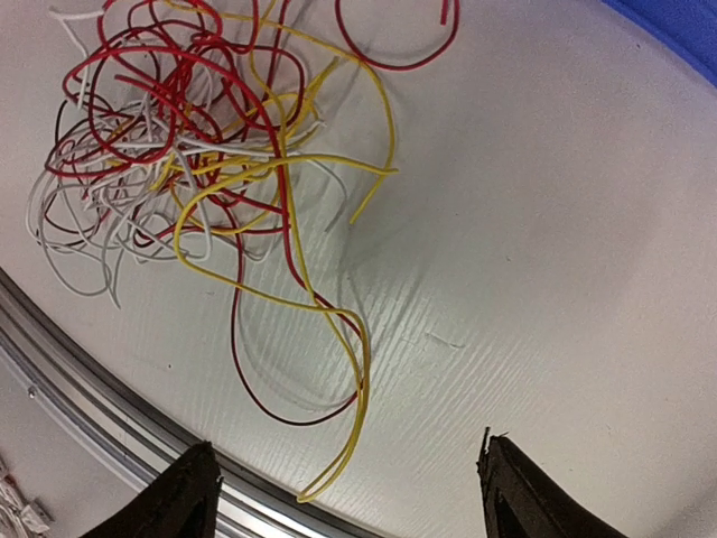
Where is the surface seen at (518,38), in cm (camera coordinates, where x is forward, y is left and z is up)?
(13.0, -7.0, 9.6)

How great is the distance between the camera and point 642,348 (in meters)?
0.147

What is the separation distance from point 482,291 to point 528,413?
2.74 inches

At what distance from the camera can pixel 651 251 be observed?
0.136 metres

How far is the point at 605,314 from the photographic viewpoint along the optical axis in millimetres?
149

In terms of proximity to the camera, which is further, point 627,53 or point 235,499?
point 235,499

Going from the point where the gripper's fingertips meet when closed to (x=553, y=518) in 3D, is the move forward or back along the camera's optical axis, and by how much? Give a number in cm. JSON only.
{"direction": "back", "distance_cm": 3.9}

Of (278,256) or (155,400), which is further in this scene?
(155,400)

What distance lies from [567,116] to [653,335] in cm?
11.1

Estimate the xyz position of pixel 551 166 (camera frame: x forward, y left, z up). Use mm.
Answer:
(141, -83, 43)

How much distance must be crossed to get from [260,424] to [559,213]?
0.637ft

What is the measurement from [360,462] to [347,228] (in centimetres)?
13.2

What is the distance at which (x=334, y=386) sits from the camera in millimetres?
192

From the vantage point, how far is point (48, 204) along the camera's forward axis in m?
0.218

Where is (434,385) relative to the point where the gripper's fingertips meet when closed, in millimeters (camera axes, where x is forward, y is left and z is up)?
(84, -41, -4)

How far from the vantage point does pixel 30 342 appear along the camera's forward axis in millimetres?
253

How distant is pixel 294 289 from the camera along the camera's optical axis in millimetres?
183

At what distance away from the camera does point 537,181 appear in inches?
5.67

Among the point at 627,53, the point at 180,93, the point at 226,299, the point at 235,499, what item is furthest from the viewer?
the point at 235,499

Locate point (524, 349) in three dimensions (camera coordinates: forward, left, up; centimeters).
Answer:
(16.2, -8.0, -3.6)

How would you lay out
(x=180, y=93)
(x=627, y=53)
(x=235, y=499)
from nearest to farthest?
(x=627, y=53)
(x=180, y=93)
(x=235, y=499)

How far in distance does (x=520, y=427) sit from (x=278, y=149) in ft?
0.582

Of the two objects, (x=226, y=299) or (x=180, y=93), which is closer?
(x=180, y=93)

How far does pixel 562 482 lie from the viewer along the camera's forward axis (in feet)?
0.570

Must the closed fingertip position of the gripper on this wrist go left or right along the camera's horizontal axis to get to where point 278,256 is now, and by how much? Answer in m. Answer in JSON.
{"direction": "left", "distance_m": 0.034}

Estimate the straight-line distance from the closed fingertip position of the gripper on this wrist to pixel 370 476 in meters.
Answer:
0.129

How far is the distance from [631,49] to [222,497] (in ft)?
1.134
